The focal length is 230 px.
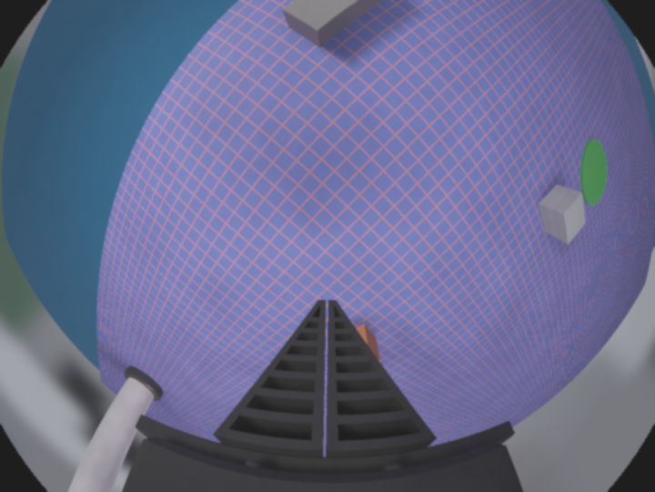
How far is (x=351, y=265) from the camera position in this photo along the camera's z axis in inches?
7.44

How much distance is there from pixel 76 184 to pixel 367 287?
80.31 inches

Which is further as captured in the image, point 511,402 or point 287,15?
point 511,402

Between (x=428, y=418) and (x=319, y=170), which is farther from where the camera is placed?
(x=428, y=418)

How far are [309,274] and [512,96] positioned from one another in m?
0.243

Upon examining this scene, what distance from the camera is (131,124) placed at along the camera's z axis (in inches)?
31.88

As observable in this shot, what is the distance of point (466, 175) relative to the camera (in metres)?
0.157

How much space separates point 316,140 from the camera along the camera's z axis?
0.151 meters

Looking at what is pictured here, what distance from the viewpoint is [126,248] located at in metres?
0.188

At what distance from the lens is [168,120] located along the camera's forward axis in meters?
0.141

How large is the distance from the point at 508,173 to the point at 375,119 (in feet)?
0.422

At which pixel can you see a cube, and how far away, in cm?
[562, 213], 12.9 cm

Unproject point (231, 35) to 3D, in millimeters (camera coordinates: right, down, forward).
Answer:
(-74, -163, 115)

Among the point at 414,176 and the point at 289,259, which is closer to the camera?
the point at 414,176

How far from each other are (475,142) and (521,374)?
0.432 metres

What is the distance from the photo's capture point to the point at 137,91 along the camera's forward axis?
739 millimetres

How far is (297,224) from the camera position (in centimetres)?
17.6

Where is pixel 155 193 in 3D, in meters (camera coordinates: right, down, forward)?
(-0.156, -0.047, 0.165)
